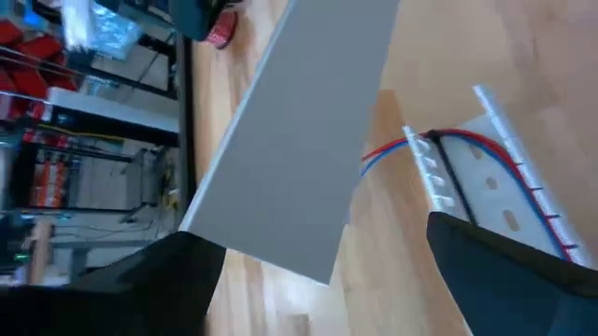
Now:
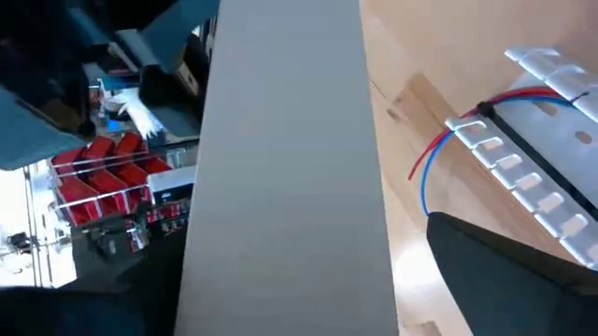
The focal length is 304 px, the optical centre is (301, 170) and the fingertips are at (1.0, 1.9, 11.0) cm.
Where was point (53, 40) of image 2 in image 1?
out of view
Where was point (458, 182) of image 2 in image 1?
[383, 192]
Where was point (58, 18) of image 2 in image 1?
out of view
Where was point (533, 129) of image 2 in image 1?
[461, 164]
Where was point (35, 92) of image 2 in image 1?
out of view
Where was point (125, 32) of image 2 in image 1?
out of view
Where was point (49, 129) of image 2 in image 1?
out of view
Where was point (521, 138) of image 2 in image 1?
[451, 168]
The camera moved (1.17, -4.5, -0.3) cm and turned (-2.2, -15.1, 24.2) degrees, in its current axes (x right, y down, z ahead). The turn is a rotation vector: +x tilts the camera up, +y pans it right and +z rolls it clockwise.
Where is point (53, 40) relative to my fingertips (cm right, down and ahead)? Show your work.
Same point in image 1: out of view, so can't triangulate
Depth ≈ 12.1 cm
Right of the camera ≈ -10.0 cm
Down from the camera ≈ -5.3 cm
Offset = (right, down, depth) - fingertips = (-10.0, -5.3, 12.1) - (1.0, 1.9, 11.0) = (-11.0, -7.2, 1.1) cm
Would the fingertips close on that exact spot? no
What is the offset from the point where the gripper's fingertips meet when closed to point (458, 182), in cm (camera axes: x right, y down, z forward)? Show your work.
Same point in image 1: (383, 192)
Lens distortion: small
With the camera's turn undone = (383, 192) rotated by (2.2, 15.1, -24.2) degrees = (475, 125)
Disparity in y = 125 - 182 = -57 px
Pixels from centre = 125 - 170 = -45 px
Depth = (focal length * move down - pixels from centre * move ahead) / disparity = (304 * (-4.5) - (-45) * (-0.3)) / (-57) = (-1368 - 13.5) / (-57) = -1381.5 / (-57) = 24.2 cm
Right of the camera = (x - centre x) * depth / focal length = (458 - 301) * 24.2 / 304 = 12.5 cm
Down from the camera = (y - centre y) * depth / focal length = (182 - 170) * 24.2 / 304 = 1.0 cm
Offset = (right, down, depth) - fingertips = (12.5, 1.0, 24.2) - (1.0, 1.9, 11.0) = (11.5, -0.9, 13.2) cm
Would the fingertips close on that exact spot? no
